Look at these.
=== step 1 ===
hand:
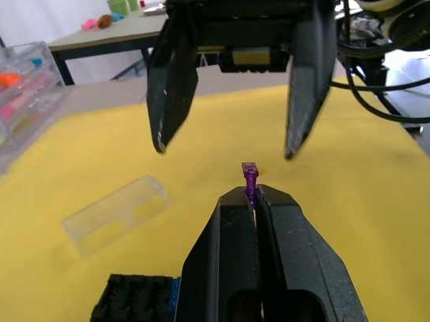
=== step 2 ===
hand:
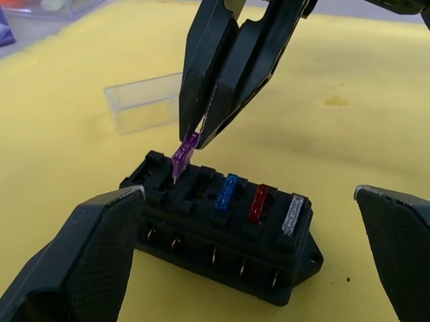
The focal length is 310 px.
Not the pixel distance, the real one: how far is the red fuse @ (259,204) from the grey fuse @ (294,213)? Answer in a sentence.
The red fuse @ (259,204) and the grey fuse @ (294,213) are 1.4 centimeters apart.
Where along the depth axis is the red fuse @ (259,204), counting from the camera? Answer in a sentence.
The red fuse @ (259,204) has a depth from the camera of 13.1 centimeters.
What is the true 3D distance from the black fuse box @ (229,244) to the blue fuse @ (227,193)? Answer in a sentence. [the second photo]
The blue fuse @ (227,193) lies at a distance from the black fuse box @ (229,244) of about 2.2 centimeters.
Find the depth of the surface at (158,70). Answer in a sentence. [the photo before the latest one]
The estimated depth of the surface at (158,70) from the camera is 13.7 centimeters.
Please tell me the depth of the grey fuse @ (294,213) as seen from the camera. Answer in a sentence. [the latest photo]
The camera is separated from the grey fuse @ (294,213) by 12.8 centimeters.
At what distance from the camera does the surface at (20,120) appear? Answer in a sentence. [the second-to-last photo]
The image puts the surface at (20,120) at a depth of 53.2 centimeters.
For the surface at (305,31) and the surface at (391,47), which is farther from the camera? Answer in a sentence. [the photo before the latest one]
Looking at the surface at (305,31) and the surface at (391,47), the one further back is the surface at (391,47).
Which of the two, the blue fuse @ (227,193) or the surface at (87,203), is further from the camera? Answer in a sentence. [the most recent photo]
Depth comparison of the blue fuse @ (227,193) and the surface at (87,203): the farther is the blue fuse @ (227,193).
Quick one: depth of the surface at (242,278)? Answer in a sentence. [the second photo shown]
In camera coordinates, the surface at (242,278) has a depth of 13.3 centimeters.
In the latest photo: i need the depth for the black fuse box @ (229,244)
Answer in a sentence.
From where the picture was taken, the black fuse box @ (229,244) is about 12.7 centimeters away.
